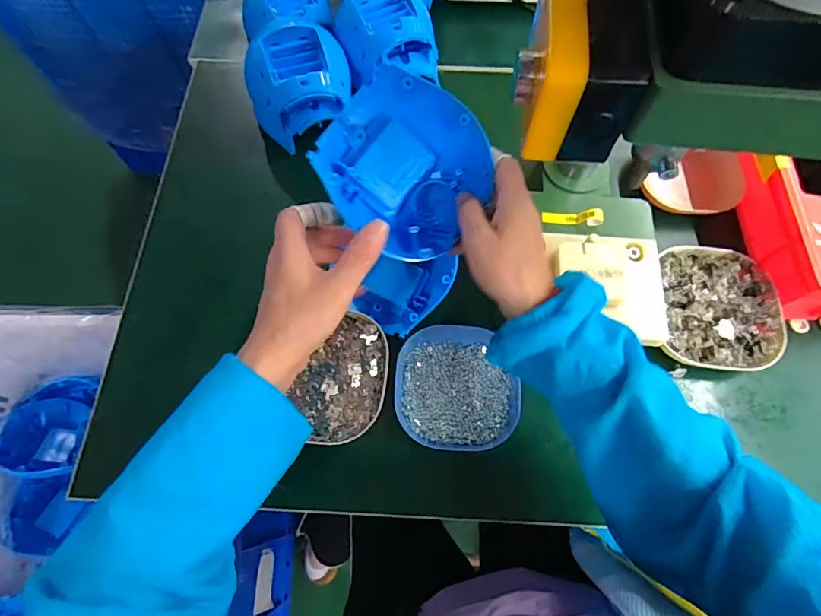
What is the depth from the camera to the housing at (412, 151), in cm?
38.6
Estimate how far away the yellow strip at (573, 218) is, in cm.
50.4
